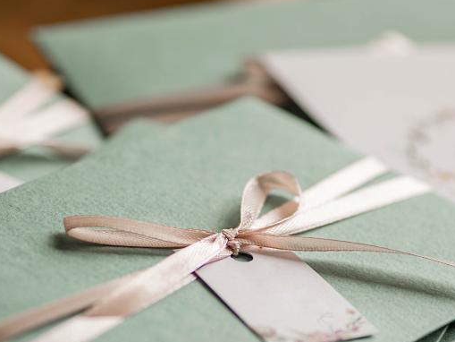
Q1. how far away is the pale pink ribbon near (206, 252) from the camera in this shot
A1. ~394 mm

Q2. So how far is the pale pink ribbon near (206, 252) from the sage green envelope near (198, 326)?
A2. ~26 mm

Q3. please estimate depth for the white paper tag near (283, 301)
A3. ~390 mm

